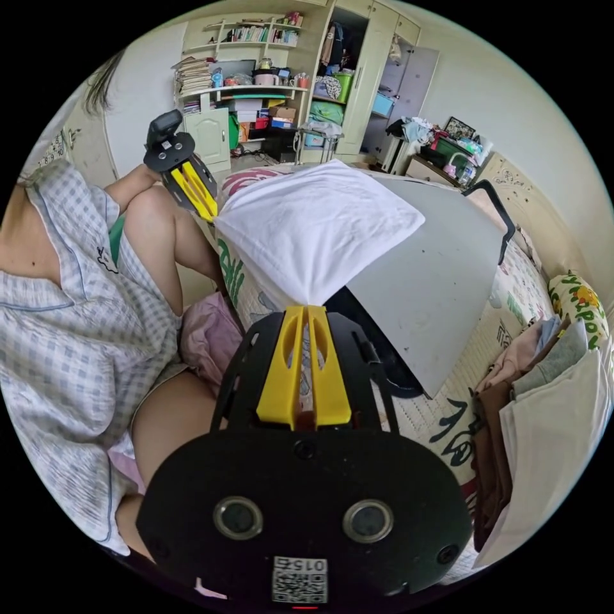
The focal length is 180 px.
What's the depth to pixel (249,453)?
0.042 m

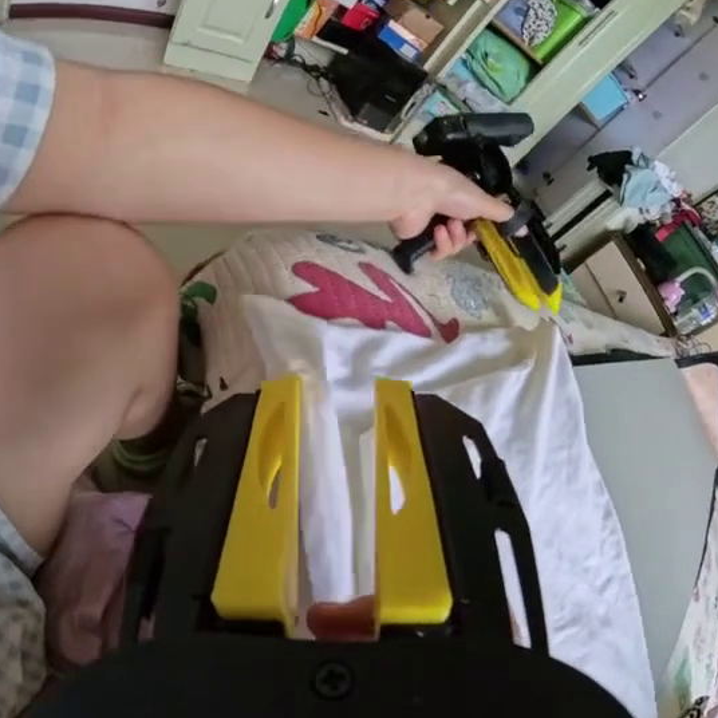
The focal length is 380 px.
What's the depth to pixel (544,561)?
0.255 m

